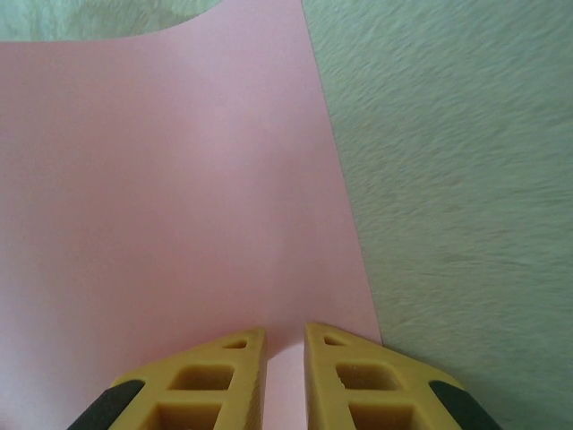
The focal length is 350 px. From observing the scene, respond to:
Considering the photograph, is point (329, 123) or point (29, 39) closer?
point (329, 123)

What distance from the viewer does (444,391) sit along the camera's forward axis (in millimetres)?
60

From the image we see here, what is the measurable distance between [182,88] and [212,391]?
0.215 feet

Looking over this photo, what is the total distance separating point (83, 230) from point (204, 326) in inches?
1.87

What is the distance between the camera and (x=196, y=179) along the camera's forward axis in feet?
0.29

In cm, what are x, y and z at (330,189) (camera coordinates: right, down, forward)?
(0.9, -0.5, 7.1)

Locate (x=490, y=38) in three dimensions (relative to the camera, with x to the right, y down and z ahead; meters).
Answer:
(0.027, -0.023, 0.046)

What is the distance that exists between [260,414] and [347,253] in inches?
1.66

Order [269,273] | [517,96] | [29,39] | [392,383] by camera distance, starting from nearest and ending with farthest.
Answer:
[517,96] < [392,383] < [269,273] < [29,39]

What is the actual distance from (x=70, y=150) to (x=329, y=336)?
9.0cm

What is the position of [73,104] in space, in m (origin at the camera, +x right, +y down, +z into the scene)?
(-0.059, -0.030, 0.098)

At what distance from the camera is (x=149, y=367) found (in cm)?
6.8

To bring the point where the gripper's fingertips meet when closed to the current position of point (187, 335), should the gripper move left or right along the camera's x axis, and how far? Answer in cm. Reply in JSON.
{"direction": "left", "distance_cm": 2.9}

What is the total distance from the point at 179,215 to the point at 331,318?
48mm

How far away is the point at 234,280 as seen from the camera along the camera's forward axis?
0.09 meters

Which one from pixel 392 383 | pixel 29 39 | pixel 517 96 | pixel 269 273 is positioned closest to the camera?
pixel 517 96

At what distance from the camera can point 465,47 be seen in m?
0.05

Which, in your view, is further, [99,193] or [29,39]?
[29,39]

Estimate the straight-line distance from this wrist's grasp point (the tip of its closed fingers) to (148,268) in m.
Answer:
0.05

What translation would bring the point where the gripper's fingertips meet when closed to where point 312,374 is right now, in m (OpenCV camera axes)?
(0.005, -0.002, -0.025)

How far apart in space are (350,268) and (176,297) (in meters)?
0.06

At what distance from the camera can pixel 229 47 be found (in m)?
0.07

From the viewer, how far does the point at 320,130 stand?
0.219ft

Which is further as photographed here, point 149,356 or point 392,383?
point 149,356

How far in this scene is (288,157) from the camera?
7.3 cm

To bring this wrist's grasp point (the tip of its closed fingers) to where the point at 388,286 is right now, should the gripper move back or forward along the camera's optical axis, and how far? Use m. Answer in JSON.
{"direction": "back", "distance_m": 0.023}

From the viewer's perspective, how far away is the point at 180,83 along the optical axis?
83 millimetres
